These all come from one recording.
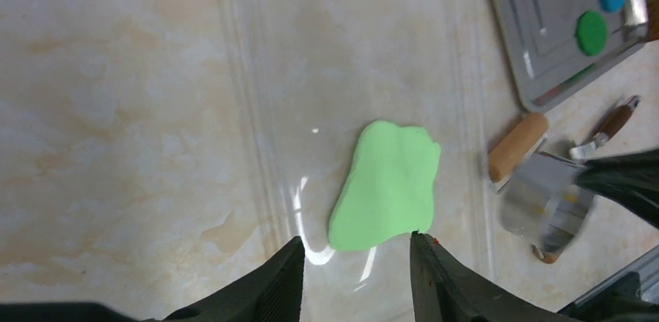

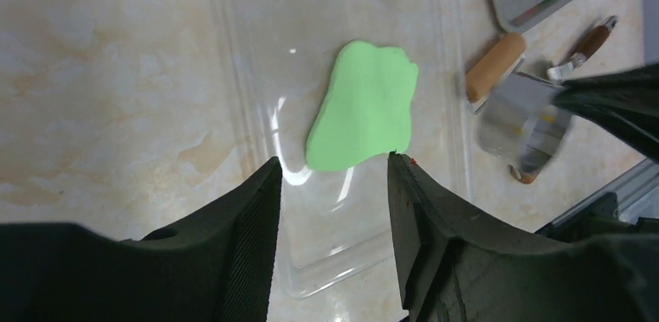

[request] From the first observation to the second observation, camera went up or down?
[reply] Down.
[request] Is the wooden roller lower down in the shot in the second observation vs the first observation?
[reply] No.
